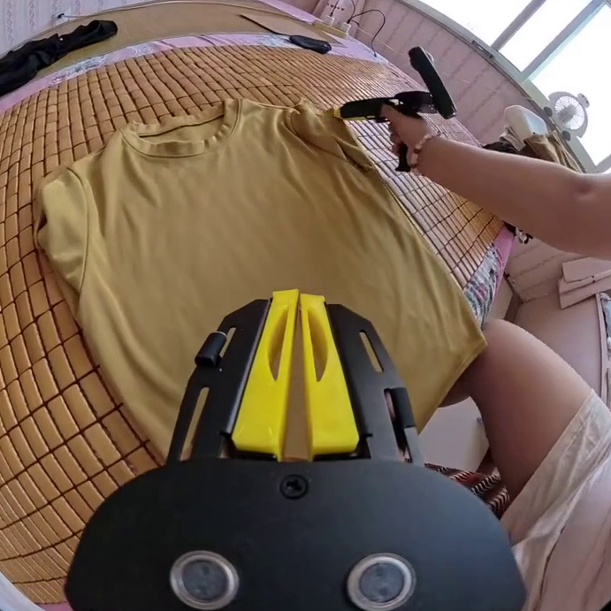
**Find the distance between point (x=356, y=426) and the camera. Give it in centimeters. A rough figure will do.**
I'd say 7 centimeters.

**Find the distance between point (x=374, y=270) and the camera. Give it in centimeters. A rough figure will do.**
I'd say 33 centimeters.

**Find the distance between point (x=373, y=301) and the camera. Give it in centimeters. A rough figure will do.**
I'd say 31 centimeters.

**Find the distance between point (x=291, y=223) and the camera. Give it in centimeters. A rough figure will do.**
I'd say 30 centimeters.

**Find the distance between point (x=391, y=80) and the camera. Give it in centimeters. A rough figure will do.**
I'd say 69 centimeters.

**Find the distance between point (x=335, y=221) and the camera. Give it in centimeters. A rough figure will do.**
I'd say 33 centimeters.

